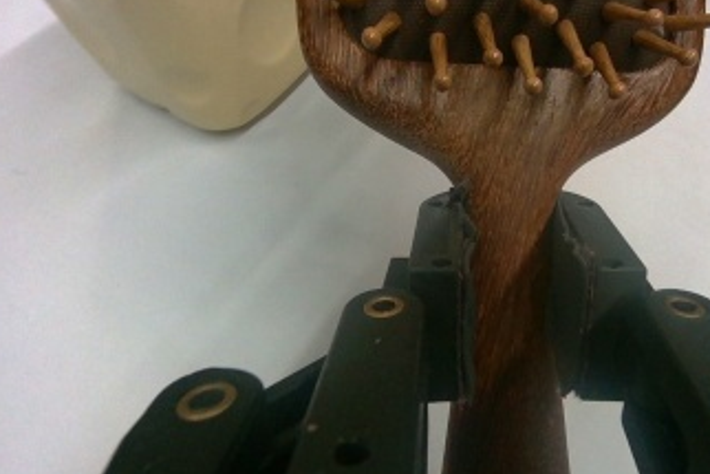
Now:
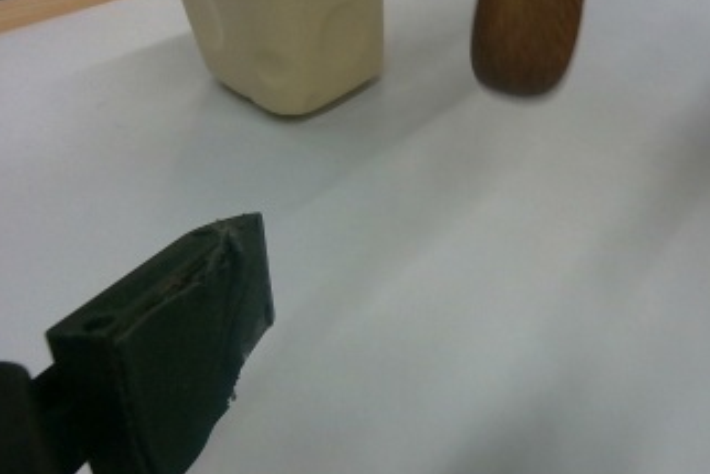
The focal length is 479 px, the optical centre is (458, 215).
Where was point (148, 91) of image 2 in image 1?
[43, 114]
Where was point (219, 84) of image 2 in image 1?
[129, 94]
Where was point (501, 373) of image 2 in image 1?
hidden
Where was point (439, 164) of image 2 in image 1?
[411, 169]
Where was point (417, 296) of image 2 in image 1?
hidden
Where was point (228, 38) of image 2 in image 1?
[119, 52]
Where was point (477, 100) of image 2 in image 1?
hidden
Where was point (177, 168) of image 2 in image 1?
[103, 224]
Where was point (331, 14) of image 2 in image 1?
[245, 6]
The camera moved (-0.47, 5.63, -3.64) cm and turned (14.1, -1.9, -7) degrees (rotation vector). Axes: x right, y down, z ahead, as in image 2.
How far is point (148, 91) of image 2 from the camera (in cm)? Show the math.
In image 1: (43, 114)
Lens distortion: small
With the camera's turn undone = (43, 114) rotated by (-14.1, 1.9, 7) degrees = (90, 188)
Disparity in y = 188 - 91 = 97 px
Pixels from centre = 188 - 215 = -27 px
Depth = (focal length × move down - pixels from centre × move ahead) / disparity = (479 × 5.63 - (-27) × (-3.64)) / 97 = (2696.77 - 98.28) / 97 = 2598.49 / 97 = 26.8 cm
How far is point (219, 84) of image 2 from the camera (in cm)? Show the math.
In image 1: (129, 94)
Lens distortion: small
With the camera's turn undone = (129, 94) rotated by (-14.1, 1.9, 7) degrees = (173, 180)
Disparity in y = 180 - 84 = 96 px
Pixels from centre = 180 - 215 = -35 px
Depth = (focal length × move down - pixels from centre × move ahead) / disparity = (479 × 5.63 - (-35) × (-3.64)) / 96 = (2696.77 - 127.4) / 96 = 2569.37 / 96 = 26.8 cm
